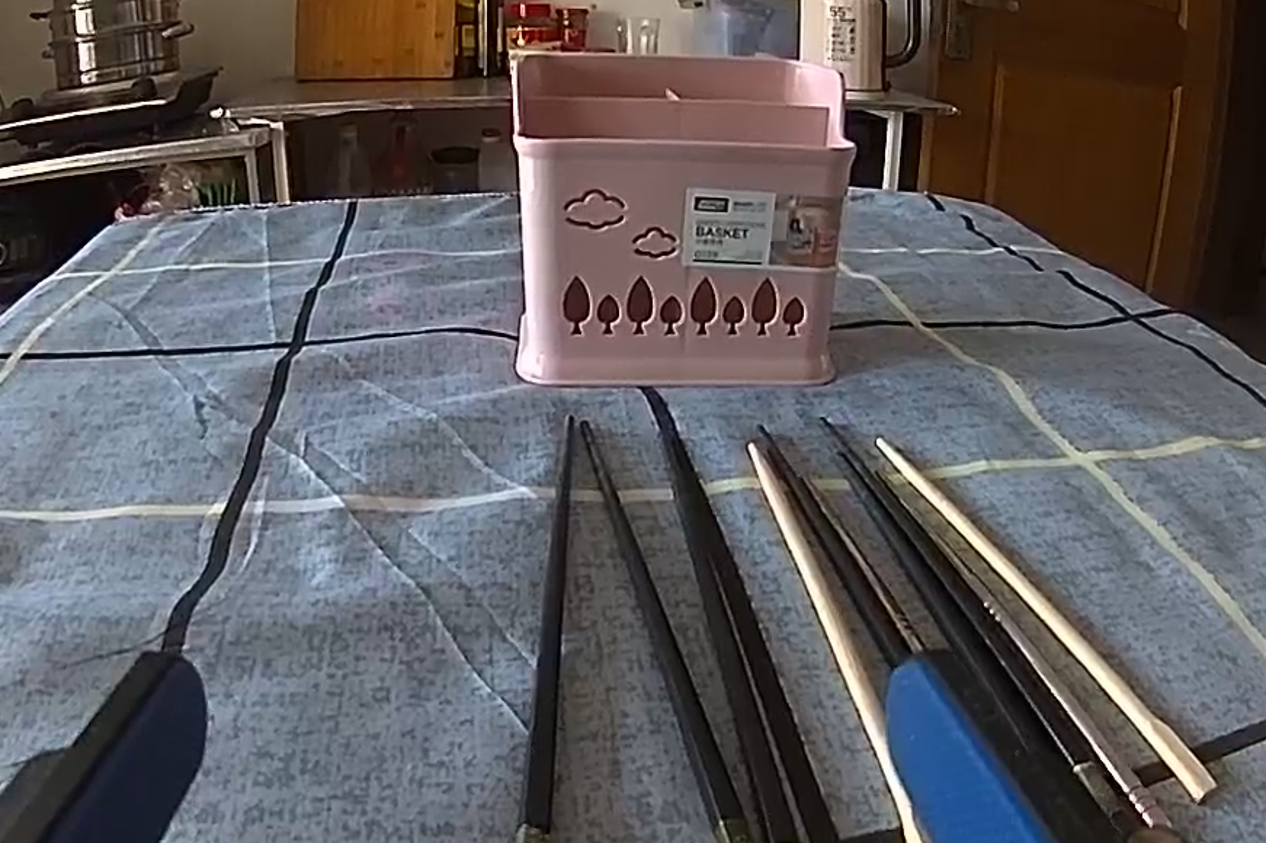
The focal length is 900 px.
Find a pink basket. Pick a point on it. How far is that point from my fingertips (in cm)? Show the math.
Where the fingertips would meet: at (540, 642), depth ≈ 13.1 cm
Pink basket: at (679, 186), depth ≈ 35.8 cm
Forward = object depth − fingertip depth = 35.8 − 13.1 = 22.7 cm
Right of the fingertips ≈ 5.7 cm
Down from the fingertips ≈ -12.6 cm
Straight-line distance = √(forward² + right² + down²) = √(22.7² + 5.7² + (-12.6)²) = 26.6 cm
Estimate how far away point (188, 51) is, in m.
1.583
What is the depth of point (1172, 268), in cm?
162.6
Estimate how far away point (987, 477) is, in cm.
31.0
